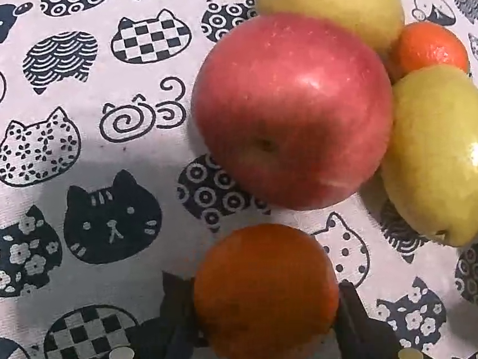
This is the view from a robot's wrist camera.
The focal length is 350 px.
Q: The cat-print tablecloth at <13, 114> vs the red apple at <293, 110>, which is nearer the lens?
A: the red apple
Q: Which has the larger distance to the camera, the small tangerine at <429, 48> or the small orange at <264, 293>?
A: the small tangerine
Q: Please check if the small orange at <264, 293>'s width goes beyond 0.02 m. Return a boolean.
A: true
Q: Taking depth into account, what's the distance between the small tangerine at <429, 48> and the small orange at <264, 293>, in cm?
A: roughly 14.6 cm
